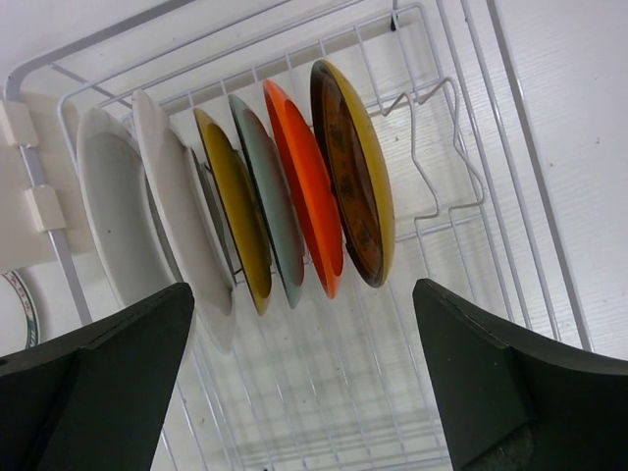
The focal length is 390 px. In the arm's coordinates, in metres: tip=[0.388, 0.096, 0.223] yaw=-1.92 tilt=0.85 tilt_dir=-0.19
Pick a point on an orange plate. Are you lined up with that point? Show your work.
Orange plate: at (301, 159)
Going straight down, the gripper lands at: (328, 268)
Offset right in the picture ≈ -0.010 m
Offset up in the picture ≈ 0.057 m
Picture right, in the arm's axes = (cos(yaw), sin(yaw)) = (cos(-1.92), sin(-1.92)) = (-0.342, -0.940)
Picture up, in the arm's axes = (-sin(yaw), cos(yaw)) = (0.940, -0.342)
Move = offset right · picture right + offset up · picture up = -0.010 · (-0.342, -0.940) + 0.057 · (0.940, -0.342) = (0.057, -0.010) m
New position = tip + move = (0.388, 0.096) + (0.057, -0.010) = (0.445, 0.086) m
Length of the move = √(0.057² + (-0.010)²) = 0.058 m
Lined up (within 0.02 m)? 0.058 ≥ 0.02, so no
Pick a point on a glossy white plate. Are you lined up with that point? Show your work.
Glossy white plate: at (167, 157)
Going straight down, the gripper lands at: (328, 268)
Offset right in the picture ≈ -0.080 m
Offset up in the picture ≈ 0.060 m
Picture right, in the arm's axes = (cos(yaw), sin(yaw)) = (cos(-1.92), sin(-1.92)) = (-0.342, -0.940)
Picture up, in the arm's axes = (-sin(yaw), cos(yaw)) = (0.940, -0.342)
Move = offset right · picture right + offset up · picture up = -0.080 · (-0.342, -0.940) + 0.060 · (0.940, -0.342) = (0.084, 0.055) m
New position = tip + move = (0.388, 0.096) + (0.084, 0.055) = (0.472, 0.151) m
Length of the move = √(0.084² + 0.055²) = 0.100 m
Lined up (within 0.02 m)? 0.100 ≥ 0.02, so no
